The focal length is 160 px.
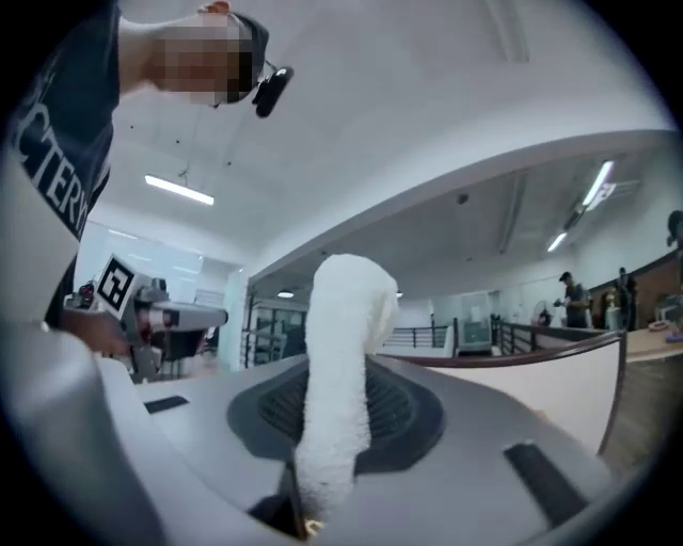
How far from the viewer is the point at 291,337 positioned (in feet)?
4.726

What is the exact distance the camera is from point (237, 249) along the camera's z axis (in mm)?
3327

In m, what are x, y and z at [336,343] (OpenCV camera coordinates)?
(-0.003, 0.044, 0.092)

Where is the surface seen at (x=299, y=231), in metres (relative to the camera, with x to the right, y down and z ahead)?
(-0.567, -0.523, 2.067)

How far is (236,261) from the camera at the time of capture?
3160 mm

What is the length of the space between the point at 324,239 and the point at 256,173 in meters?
1.904

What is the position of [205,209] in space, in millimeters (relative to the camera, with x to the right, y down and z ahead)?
(-2896, -1310, 2684)

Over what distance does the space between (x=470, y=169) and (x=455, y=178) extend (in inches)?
4.84

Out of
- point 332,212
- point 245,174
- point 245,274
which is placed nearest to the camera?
point 332,212

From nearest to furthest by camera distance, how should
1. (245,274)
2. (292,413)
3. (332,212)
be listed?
(292,413)
(332,212)
(245,274)

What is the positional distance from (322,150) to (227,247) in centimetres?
294.7

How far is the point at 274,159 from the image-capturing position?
2.125m

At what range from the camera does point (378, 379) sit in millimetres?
77

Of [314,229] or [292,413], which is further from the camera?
[314,229]

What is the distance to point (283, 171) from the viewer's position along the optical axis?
2.324 meters

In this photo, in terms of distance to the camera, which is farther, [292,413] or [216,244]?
[216,244]

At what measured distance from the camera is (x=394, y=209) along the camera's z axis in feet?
4.172

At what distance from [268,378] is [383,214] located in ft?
4.779

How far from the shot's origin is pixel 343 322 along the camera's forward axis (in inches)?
3.85

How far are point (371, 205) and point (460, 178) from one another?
714 mm

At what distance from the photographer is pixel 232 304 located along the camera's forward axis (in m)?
3.114

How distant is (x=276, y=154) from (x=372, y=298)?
2.840m
